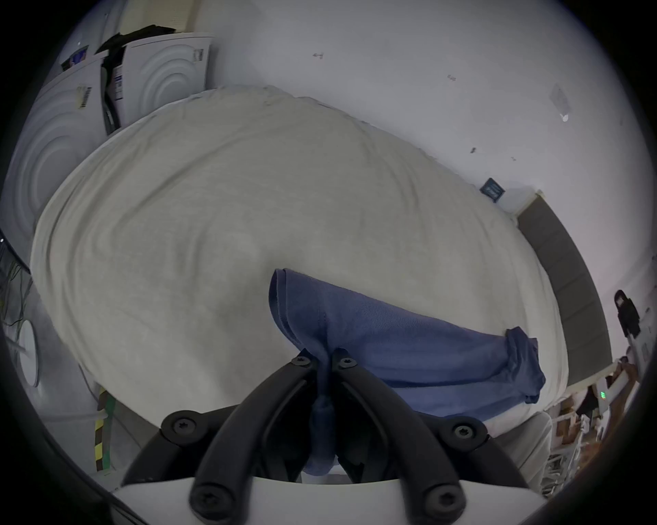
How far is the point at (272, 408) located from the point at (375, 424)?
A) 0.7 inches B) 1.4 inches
B)
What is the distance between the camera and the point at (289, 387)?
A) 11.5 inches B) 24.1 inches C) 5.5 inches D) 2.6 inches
D)
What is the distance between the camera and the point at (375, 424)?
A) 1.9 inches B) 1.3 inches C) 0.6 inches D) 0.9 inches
A)
